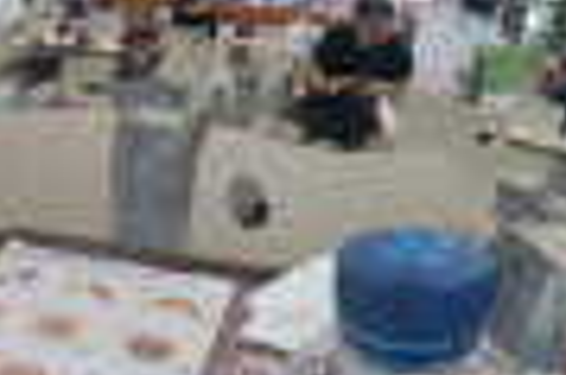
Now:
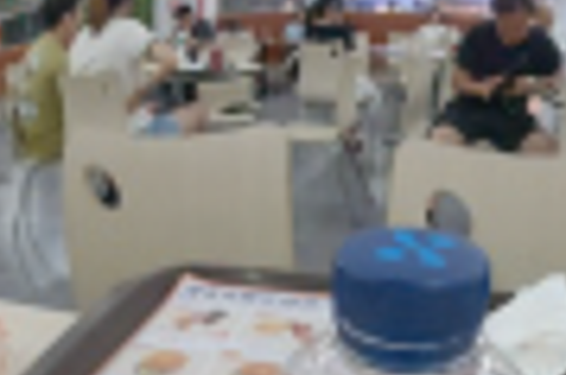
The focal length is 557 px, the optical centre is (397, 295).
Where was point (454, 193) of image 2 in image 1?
[254, 180]
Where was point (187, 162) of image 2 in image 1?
[28, 135]
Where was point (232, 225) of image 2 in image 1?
[60, 197]
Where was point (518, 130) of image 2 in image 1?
[361, 131]
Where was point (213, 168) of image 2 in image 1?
[49, 142]
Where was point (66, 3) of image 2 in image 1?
out of view
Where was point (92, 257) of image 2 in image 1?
out of view
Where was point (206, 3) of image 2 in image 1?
out of view
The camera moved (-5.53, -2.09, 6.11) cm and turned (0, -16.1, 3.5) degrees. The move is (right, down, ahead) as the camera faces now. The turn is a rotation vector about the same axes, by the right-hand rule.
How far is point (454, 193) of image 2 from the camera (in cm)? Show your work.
Match in image 1: (254, 180)
Lens distortion: too large to triangulate
Depth ≈ 61.7 cm
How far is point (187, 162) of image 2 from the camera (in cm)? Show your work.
Match in image 1: (28, 135)
Lens distortion: too large to triangulate
Depth ≈ 66.5 cm
